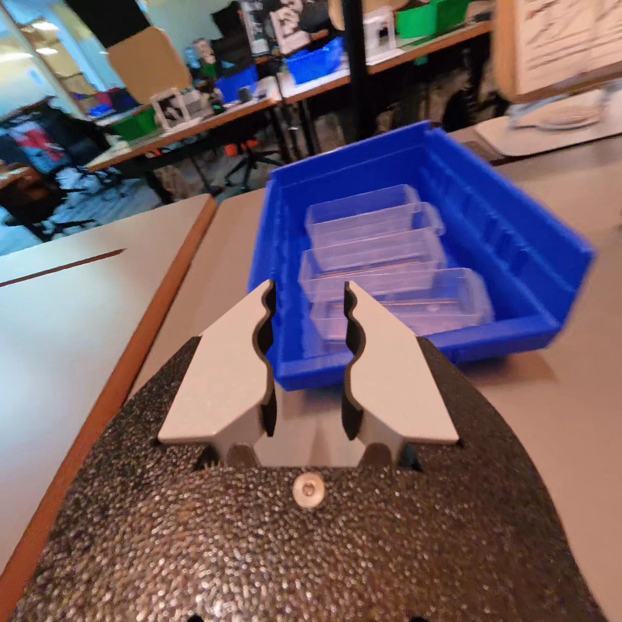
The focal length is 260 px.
Distance from camera: which is greater, pixel (6, 58) or the blue plastic bin located at (498, 235)?
A) the blue plastic bin located at (498, 235) B) pixel (6, 58)

B) pixel (6, 58)

Between pixel (588, 149) and pixel (93, 200), which is further from where the shot was taken?
A) pixel (588, 149) B) pixel (93, 200)

B) pixel (93, 200)

In this picture, how far from the camera is pixel (532, 258)?
A) 18.5cm B) 12.5cm C) 8.4cm

A) 18.5cm

is pixel (481, 47) closer than 50cm to the camera
A) No B) Yes

A) No

